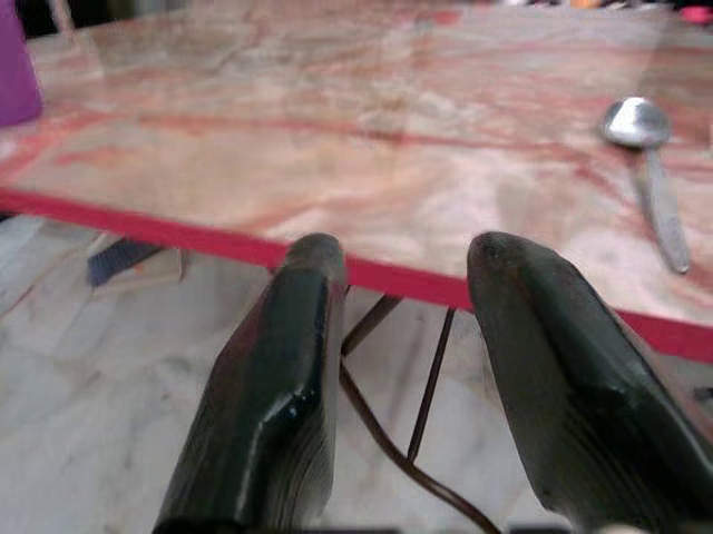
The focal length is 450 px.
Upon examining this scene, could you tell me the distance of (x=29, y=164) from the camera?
0.877ft

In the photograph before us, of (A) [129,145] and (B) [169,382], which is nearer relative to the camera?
(A) [129,145]

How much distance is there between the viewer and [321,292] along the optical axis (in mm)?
73

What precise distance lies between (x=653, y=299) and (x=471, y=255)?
10.6cm

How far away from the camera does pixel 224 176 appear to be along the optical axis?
0.249m

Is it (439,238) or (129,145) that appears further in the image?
(129,145)

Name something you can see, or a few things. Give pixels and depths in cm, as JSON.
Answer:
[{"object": "spoon", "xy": [646, 144], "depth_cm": 26.9}]

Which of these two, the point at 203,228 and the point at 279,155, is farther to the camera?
the point at 279,155

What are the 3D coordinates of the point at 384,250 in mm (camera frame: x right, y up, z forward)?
(13, 5, 186)

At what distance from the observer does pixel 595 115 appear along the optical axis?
0.332 metres

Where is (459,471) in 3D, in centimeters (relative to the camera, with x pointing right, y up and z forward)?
(20.7, -41.2, 86.8)

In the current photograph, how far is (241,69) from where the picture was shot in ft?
1.525

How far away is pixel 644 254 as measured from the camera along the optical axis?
186 millimetres

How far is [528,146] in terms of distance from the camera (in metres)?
0.281

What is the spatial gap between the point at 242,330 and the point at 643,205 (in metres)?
0.225

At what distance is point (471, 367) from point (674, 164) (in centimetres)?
93.4

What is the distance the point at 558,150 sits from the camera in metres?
0.276

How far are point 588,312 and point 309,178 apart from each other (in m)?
0.197
